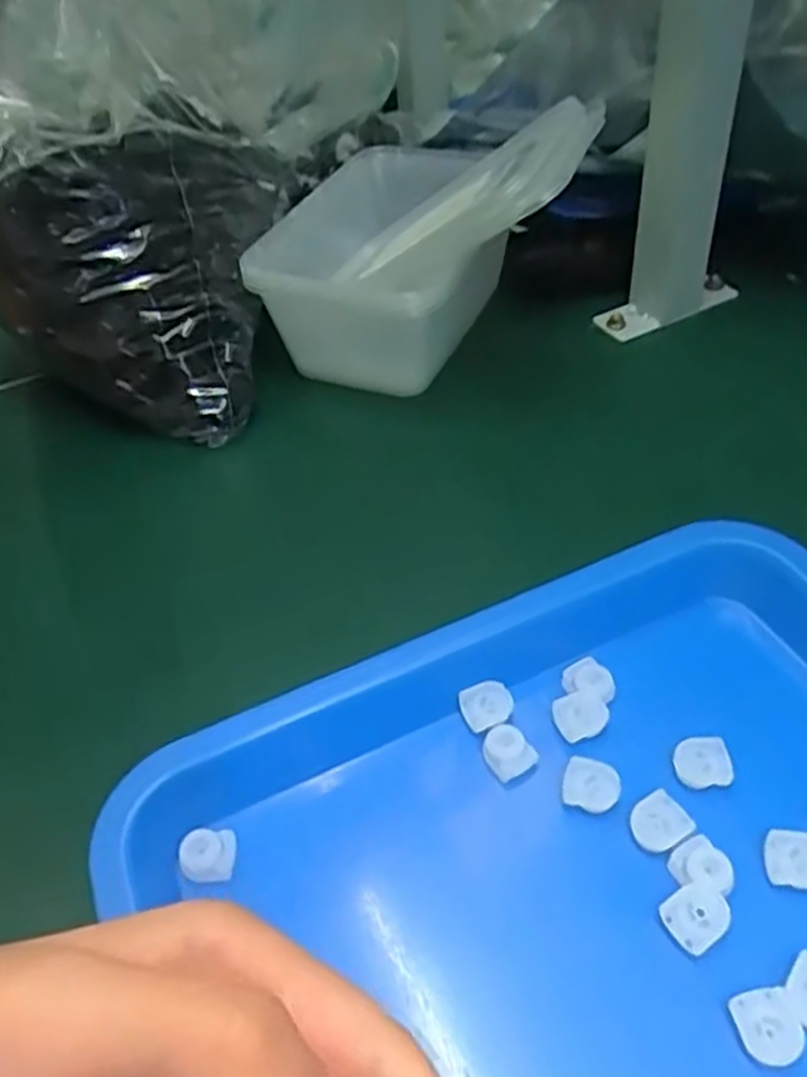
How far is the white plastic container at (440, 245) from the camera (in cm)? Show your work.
Edges: (570, 96), (364, 389)
Physical size ≈ 20.4 cm
Size in pixels = √((570 - 364)² + (389 - 96)²) = 358 px
Focal length ≈ 860 px
Depth = focal length · physical size / size in pixels = 860 · 20.4 / 358 = 49.0 cm
